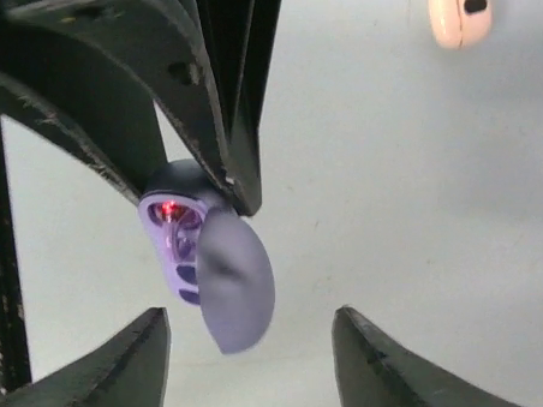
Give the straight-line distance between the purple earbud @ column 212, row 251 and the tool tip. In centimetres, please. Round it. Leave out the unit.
2
